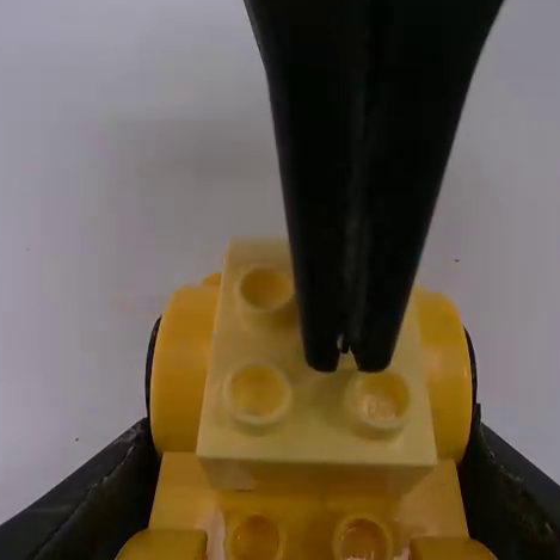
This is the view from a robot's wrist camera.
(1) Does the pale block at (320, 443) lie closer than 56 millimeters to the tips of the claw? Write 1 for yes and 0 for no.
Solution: 1
